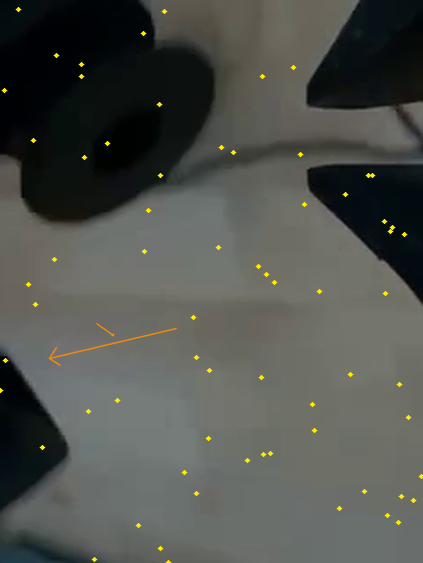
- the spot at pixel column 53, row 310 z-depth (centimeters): 27.8
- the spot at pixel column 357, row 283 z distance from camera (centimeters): 19.3
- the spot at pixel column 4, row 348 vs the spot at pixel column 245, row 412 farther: spot at pixel column 4, row 348
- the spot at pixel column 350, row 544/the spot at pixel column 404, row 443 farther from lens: spot at pixel column 350, row 544
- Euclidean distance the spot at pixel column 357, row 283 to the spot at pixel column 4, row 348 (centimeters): 19.6
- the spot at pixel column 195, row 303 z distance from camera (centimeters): 23.2
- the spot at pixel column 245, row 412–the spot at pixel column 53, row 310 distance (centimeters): 10.2
